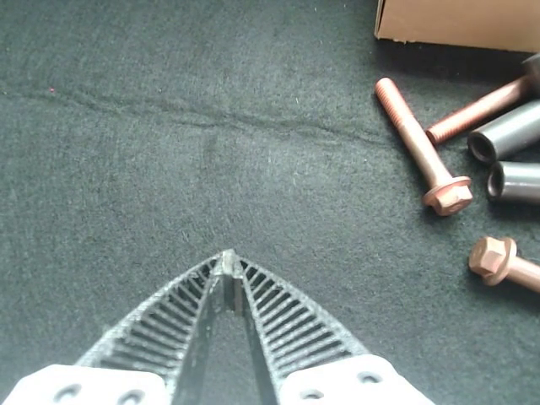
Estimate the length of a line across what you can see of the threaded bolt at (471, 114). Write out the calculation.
Actual size: about 5.0 cm
Opposite edges: (428, 138), (529, 83)
Apparent size = sqrt((529 - 428)^2 + (138 - 83)^2) = 115 px
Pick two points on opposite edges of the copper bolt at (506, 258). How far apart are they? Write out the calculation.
Actual size: about 1.5 cm
Opposite edges: (503, 279), (509, 238)
Apparent size = sqrt((509 - 503)^2 + (279 - 238)^2) = 41 px
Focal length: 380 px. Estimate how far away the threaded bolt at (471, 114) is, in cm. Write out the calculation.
Distance from the camera = focal length * actual size / apparent size = 380 * 5.0 / 115 = 16.5 cm
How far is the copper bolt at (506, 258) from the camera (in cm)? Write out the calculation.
Distance from the camera = focal length * actual size / apparent size = 380 * 1.5 / 41 = 13.9 cm
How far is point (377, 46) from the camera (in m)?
0.20
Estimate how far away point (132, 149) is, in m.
0.18
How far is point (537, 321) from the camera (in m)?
0.14
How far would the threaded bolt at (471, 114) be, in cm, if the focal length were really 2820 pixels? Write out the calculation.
Distance from the camera = focal length * actual size / apparent size = 2820 * 5.0 / 115 = 122.6 cm
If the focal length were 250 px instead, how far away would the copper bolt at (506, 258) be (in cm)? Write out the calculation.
Distance from the camera = focal length * actual size / apparent size = 250 * 1.5 / 41 = 9.1 cm
